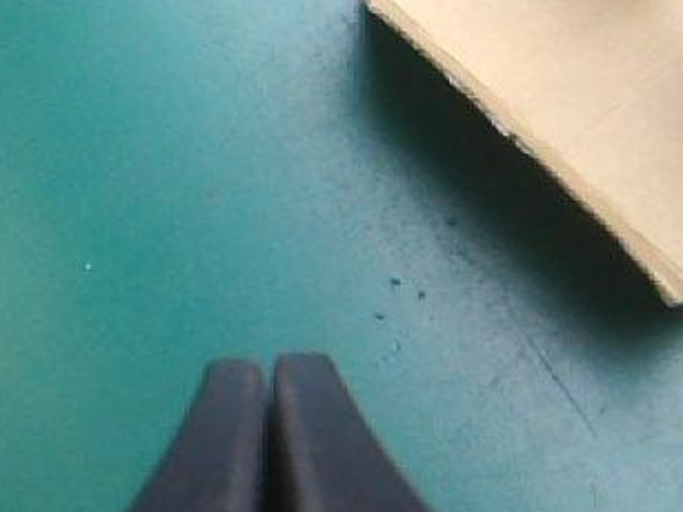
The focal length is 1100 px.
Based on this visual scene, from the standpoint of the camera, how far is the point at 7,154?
442 mm

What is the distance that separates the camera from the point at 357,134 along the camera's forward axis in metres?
0.414

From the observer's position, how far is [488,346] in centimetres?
38.7

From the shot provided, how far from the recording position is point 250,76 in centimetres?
42.8

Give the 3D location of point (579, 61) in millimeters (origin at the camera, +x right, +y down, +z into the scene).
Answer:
(86, -71, 402)

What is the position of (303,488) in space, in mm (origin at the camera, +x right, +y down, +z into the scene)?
(-3, 19, 91)

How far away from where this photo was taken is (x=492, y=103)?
39.4 cm

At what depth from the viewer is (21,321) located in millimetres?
422

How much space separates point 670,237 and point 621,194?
0.021 metres

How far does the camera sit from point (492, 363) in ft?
1.263

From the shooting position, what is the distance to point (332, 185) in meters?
0.411

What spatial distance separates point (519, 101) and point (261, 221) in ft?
0.344

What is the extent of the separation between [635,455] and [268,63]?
194 mm

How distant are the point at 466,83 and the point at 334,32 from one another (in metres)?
0.065

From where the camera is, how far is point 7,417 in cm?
41.4

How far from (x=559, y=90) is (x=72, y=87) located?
194 mm

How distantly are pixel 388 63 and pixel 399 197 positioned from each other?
5.4 cm

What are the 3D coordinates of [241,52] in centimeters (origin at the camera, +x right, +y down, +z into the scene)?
(-4.0, -8.1, 43.2)
